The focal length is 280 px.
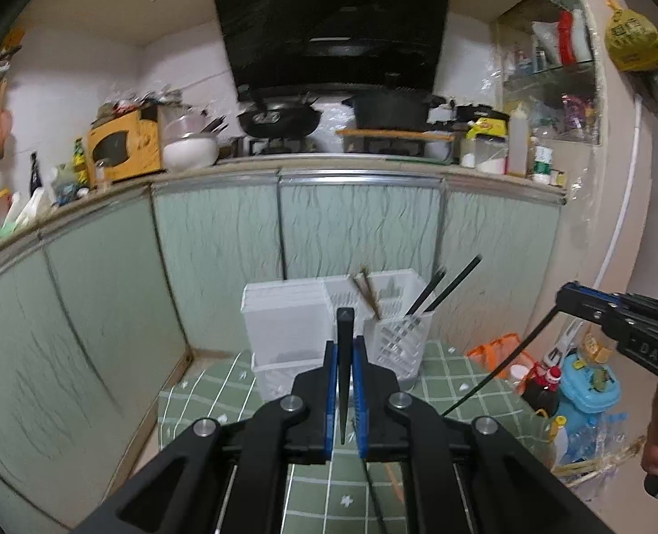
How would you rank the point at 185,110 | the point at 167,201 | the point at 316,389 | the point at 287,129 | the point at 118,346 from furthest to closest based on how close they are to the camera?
the point at 185,110
the point at 287,129
the point at 167,201
the point at 118,346
the point at 316,389

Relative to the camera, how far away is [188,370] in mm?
985

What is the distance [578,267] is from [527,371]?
1.183ft

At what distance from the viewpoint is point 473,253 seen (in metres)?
0.728

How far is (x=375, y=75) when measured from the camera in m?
0.962

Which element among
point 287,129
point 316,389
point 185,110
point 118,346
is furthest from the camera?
point 185,110

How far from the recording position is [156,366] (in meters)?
0.790

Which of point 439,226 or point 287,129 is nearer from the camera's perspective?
point 439,226

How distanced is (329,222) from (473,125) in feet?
2.169

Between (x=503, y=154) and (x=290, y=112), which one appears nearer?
(x=503, y=154)

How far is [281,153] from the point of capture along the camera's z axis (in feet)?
3.232

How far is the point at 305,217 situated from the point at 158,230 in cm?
50.9

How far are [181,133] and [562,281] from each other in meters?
1.274

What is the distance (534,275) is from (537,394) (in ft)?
1.301

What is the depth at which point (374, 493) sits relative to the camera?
0.815 feet

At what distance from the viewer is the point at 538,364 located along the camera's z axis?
1.919ft

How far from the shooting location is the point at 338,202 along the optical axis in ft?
2.385

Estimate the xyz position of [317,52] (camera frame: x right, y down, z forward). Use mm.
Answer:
(-57, -877, 879)

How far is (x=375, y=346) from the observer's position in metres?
0.338

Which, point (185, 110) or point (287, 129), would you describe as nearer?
point (287, 129)

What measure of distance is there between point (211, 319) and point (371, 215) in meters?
0.665

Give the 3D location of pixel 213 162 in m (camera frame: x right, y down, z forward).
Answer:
(-0.363, -0.332, 0.772)

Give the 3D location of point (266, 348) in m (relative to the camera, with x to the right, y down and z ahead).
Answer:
(-0.080, 0.101, 0.333)
